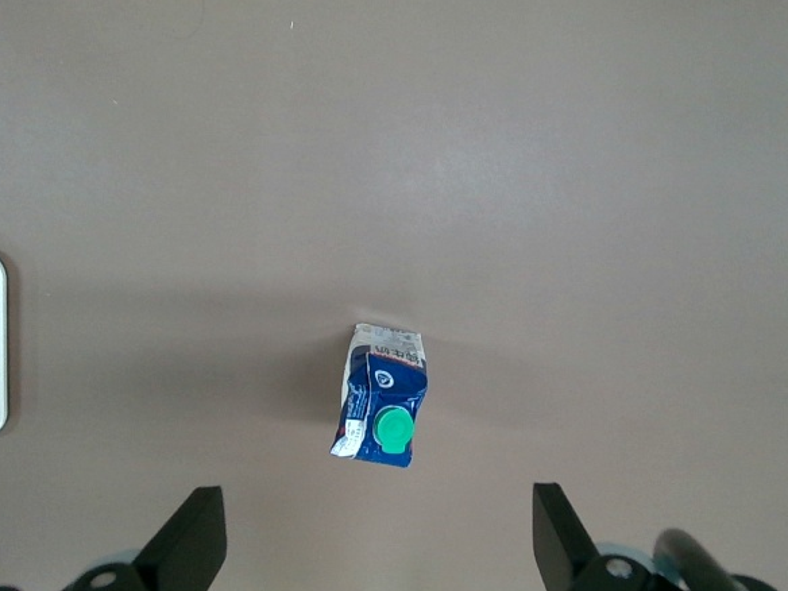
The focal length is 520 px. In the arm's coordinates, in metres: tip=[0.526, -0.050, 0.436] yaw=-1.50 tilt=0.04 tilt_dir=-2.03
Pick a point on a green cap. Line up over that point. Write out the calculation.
Green cap: at (393, 423)
Where the gripper would land: (385, 302)
Error right in the picture ≈ 0.006 m
Error up in the picture ≈ -0.070 m
Picture right, in the arm's axes = (cos(yaw), sin(yaw)) = (cos(-1.50), sin(-1.50)) = (0.071, -0.997)
Picture up, in the arm's axes = (-sin(yaw), cos(yaw)) = (0.997, 0.071)
Move = error right × picture right + error up × picture up = 0.006 × (0.071, -0.997) + (-0.070) × (0.997, 0.071) = (-0.069, -0.011) m
New position = tip + move = (0.526, -0.050) + (-0.069, -0.011) = (0.457, -0.061) m
Length of the move = √((-0.069)² + (-0.011)²) = 0.070 m
Lined up before moving (within 0.02 m)? 0.070 ≥ 0.02, so no
